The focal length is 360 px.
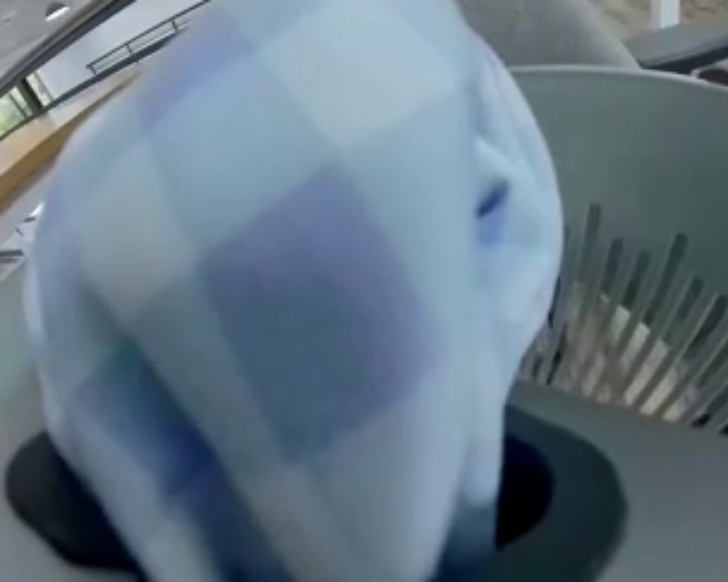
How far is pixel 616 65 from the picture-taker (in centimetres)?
16.3

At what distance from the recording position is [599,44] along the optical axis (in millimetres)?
163

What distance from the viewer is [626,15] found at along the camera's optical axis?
64.23 inches

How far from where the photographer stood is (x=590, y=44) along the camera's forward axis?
16.4 centimetres

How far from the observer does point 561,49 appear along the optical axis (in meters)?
0.170

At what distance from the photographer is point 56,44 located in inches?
30.91

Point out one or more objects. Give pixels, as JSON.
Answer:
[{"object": "basket wall", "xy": [719, 207]}, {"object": "checked cloth", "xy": [283, 298]}]

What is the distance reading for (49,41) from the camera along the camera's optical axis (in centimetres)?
77.9

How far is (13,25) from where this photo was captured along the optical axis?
3.317 metres

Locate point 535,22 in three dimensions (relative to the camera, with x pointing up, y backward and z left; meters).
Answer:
(0.151, -0.168, -0.109)

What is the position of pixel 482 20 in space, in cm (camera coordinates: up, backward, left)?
(15.9, -17.7, -7.9)
